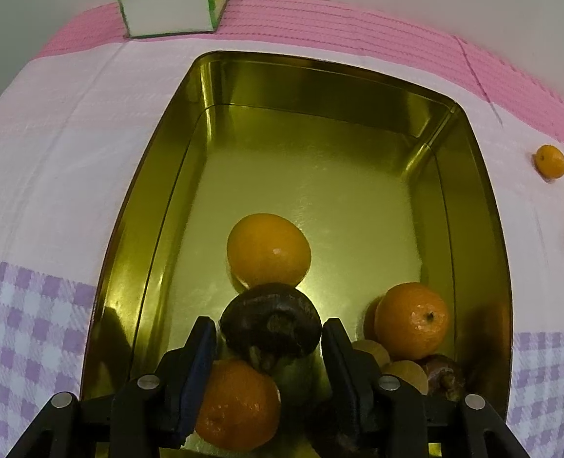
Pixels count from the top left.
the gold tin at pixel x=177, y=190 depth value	0.17 meters
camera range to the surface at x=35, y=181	0.16 meters
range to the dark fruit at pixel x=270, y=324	0.10 meters
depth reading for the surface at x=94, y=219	0.16 meters
